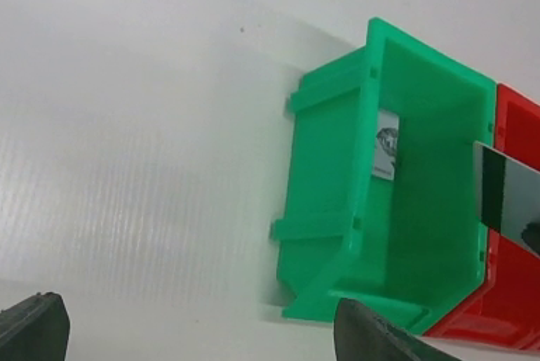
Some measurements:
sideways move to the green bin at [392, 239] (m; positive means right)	0.138
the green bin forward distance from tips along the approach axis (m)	0.189
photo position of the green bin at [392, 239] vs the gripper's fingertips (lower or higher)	higher
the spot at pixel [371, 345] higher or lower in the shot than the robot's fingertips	lower
